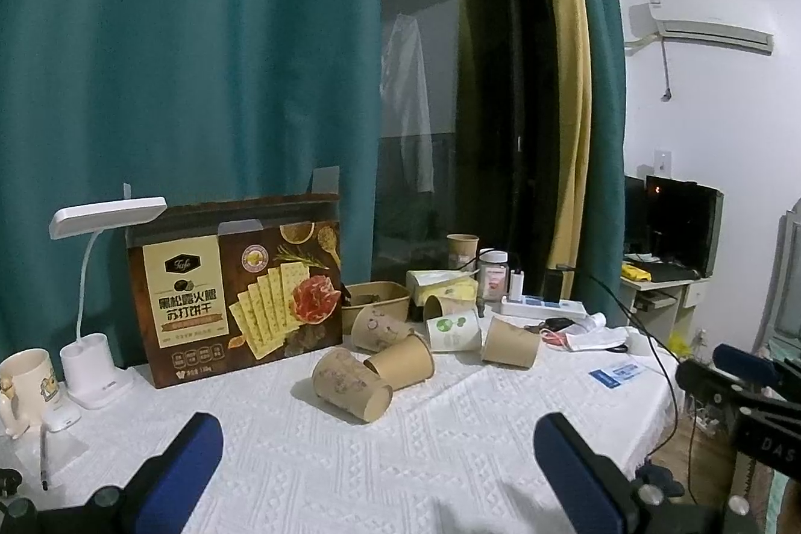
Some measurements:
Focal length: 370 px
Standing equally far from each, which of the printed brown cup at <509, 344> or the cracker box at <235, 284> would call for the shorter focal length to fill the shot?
the cracker box
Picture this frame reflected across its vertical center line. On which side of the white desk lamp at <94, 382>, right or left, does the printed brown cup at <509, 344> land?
left
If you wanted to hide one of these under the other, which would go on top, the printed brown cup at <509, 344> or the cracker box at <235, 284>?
the cracker box
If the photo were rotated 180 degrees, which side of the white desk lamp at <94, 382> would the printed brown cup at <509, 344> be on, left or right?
left
